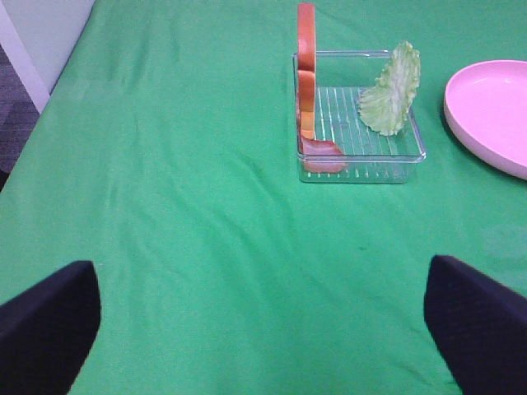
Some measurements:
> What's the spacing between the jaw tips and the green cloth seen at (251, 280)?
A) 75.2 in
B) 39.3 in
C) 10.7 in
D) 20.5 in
C
